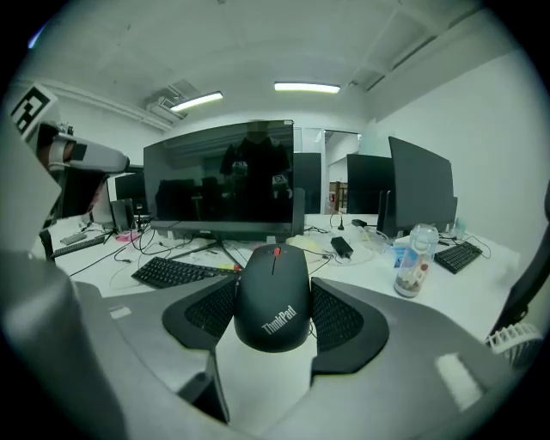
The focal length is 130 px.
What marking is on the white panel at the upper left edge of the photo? It has a black and white square pattern, like a printed marker tag.
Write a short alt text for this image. A robotic gripper holds a black ThinkPad mouse above a white office desk with monitors, keyboards and a clear bottle.
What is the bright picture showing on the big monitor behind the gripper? None; its screen is dark.
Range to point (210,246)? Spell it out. fifty centimetres
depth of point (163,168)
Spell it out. thirty-eight centimetres
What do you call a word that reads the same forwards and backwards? A palindrome
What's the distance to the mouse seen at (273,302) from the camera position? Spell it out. seven centimetres
